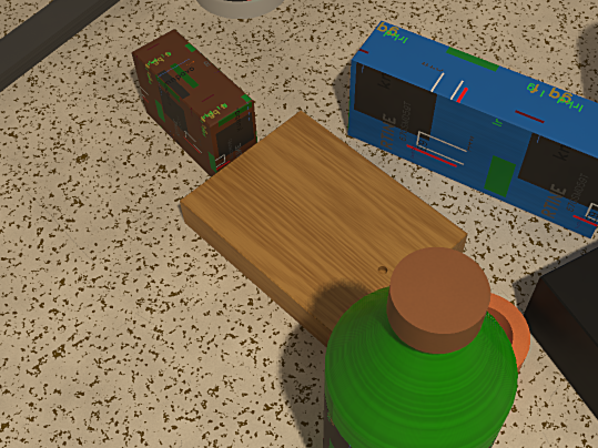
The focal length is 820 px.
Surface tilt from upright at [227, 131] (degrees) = 0
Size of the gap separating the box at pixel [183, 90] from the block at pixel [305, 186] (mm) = 3
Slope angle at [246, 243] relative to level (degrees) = 0
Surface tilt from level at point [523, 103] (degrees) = 0
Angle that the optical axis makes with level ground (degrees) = 55
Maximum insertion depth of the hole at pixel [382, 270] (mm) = 4
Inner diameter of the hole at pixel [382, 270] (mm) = 5
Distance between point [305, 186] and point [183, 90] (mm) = 86
